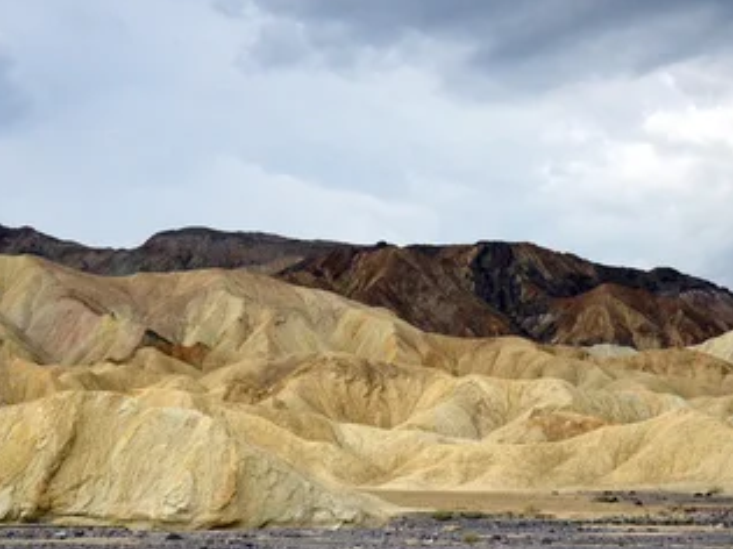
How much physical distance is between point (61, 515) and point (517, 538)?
1836cm

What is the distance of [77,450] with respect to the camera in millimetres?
58324

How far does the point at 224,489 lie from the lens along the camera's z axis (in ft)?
177

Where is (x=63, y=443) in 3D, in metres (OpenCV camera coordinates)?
(-12.40, 6.92, 58.01)

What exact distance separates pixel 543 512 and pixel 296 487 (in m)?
19.8

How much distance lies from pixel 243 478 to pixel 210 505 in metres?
1.65

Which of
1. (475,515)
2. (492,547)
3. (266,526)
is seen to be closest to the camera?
(492,547)

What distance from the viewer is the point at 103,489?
186ft

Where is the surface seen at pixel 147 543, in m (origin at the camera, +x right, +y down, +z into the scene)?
(-7.13, 8.77, 46.18)

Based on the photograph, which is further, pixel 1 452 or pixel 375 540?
pixel 1 452

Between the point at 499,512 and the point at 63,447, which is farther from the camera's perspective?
the point at 499,512

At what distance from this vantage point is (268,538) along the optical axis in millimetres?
48546

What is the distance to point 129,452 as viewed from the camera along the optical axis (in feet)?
188

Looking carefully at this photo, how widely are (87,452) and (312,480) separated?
9.42 metres

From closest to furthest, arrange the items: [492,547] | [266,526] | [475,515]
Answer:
1. [492,547]
2. [266,526]
3. [475,515]

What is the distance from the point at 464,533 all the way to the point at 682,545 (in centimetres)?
950

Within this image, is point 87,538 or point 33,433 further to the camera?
point 33,433

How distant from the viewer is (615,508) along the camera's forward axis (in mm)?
74710

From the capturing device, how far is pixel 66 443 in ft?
191

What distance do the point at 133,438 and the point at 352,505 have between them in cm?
929

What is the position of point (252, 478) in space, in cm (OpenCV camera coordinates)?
(-441, 788, 5472)

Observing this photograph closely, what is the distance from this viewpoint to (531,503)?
78.2m

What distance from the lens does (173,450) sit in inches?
2219
